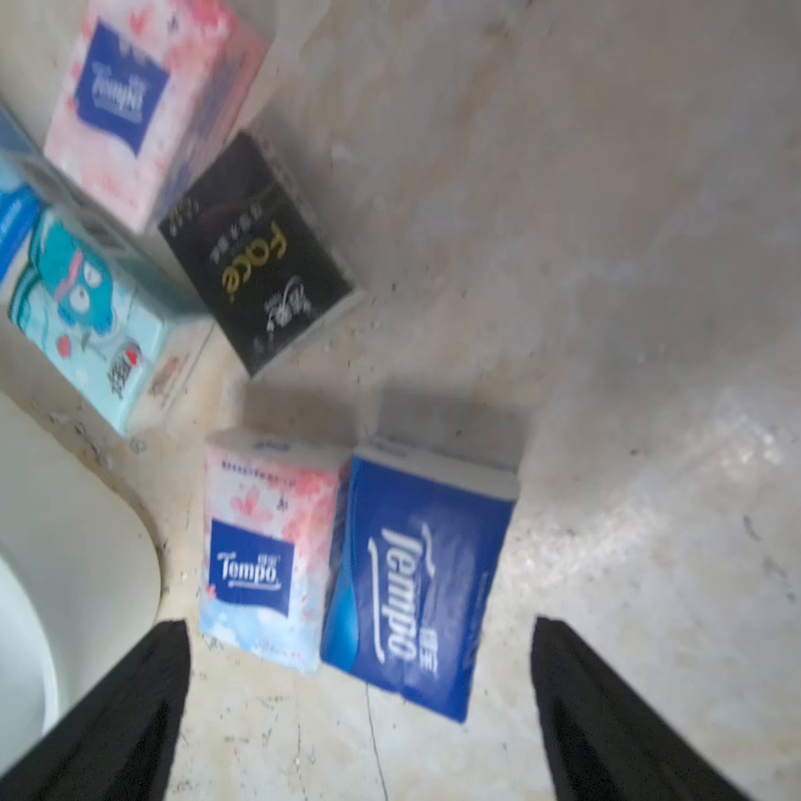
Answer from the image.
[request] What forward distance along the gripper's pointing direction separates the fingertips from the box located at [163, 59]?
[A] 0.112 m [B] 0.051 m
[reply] [A]
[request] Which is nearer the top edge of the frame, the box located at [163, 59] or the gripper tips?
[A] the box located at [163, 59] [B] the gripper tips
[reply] [A]
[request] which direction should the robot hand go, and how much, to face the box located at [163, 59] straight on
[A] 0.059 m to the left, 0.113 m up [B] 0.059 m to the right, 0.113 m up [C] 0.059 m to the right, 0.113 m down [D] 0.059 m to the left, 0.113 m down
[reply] [A]
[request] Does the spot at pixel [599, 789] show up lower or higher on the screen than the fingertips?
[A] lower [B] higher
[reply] [A]
